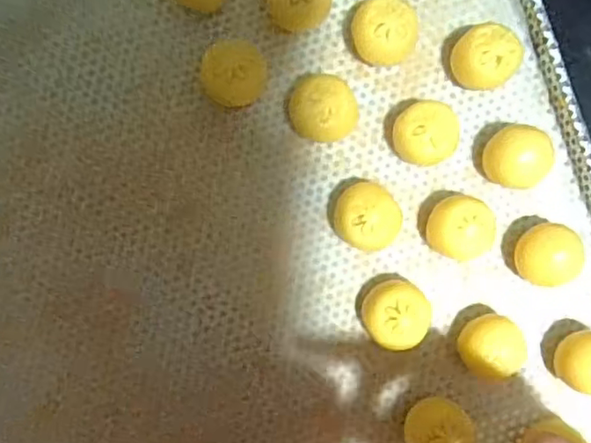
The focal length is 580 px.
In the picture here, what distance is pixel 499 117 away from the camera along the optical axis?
271 mm

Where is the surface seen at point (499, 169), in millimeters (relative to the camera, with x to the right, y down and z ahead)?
(89, -23, 256)

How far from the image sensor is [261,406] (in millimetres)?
256

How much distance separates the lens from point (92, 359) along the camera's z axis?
10.13 inches

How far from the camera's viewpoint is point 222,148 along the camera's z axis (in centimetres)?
26.4

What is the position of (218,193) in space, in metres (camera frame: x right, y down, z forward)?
(-0.035, -0.012, 0.262)

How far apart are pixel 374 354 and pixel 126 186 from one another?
13.5cm

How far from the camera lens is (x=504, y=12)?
0.270 metres

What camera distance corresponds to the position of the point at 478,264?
0.267m

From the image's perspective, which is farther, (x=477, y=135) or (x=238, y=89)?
(x=477, y=135)

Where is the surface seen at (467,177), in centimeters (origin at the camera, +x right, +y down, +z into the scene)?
(7.9, -2.0, 26.9)

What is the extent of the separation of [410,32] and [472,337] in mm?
132

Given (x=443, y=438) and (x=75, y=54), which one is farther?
(x=75, y=54)

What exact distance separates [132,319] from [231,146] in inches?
3.53

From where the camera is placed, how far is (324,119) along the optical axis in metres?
0.244

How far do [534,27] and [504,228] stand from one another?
9.1 centimetres

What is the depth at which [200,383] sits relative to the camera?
25.6cm

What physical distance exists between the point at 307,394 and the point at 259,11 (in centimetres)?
17.4

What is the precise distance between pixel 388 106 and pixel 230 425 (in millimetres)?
161

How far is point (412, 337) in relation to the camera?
24.3cm

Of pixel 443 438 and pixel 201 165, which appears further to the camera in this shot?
pixel 201 165
